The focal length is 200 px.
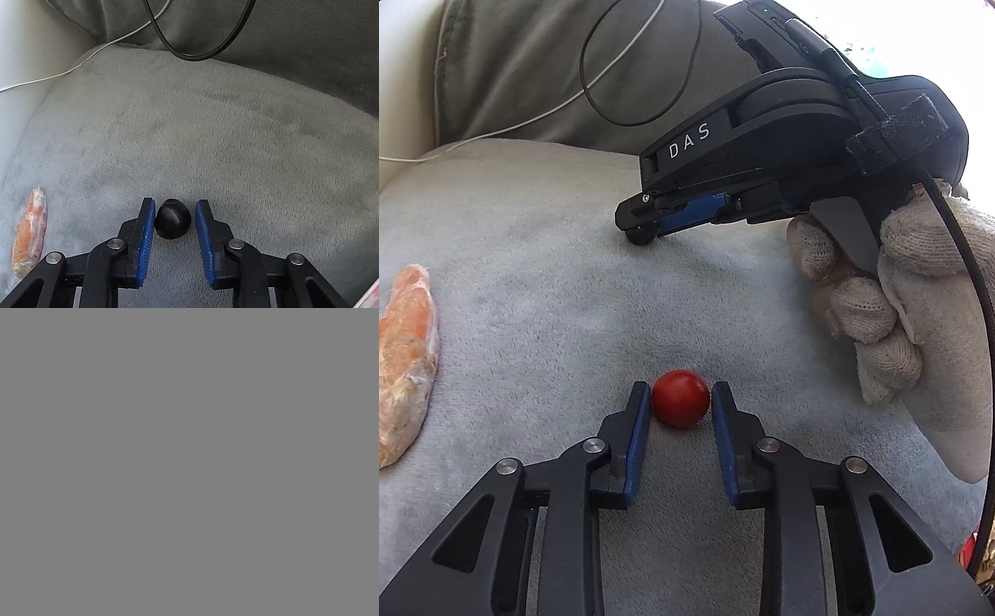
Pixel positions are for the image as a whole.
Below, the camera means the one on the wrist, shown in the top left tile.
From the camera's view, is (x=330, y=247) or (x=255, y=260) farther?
(x=330, y=247)

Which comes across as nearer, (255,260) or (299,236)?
(255,260)

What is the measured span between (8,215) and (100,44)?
0.899ft

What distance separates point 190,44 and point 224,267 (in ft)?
0.632

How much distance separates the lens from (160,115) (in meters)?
0.158

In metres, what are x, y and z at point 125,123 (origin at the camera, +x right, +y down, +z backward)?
(-0.054, -0.026, -0.165)

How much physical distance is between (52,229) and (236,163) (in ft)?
0.550

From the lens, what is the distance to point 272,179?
119 millimetres

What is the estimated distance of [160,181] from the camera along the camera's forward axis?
13.8 centimetres

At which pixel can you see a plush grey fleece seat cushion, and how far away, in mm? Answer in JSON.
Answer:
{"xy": [238, 143], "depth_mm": 134}

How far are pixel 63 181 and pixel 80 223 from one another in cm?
4.6

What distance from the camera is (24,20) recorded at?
0.504 feet

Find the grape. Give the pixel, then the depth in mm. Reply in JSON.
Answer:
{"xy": [173, 219], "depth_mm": 110}

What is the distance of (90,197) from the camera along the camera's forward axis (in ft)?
0.488

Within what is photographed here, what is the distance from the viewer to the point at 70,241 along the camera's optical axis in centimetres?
13.8

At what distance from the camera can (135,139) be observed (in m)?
0.157

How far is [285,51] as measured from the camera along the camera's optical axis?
5.47 inches

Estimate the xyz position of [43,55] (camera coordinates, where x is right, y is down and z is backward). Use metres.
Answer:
(-0.199, -0.139, -0.205)

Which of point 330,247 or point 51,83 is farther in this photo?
point 51,83
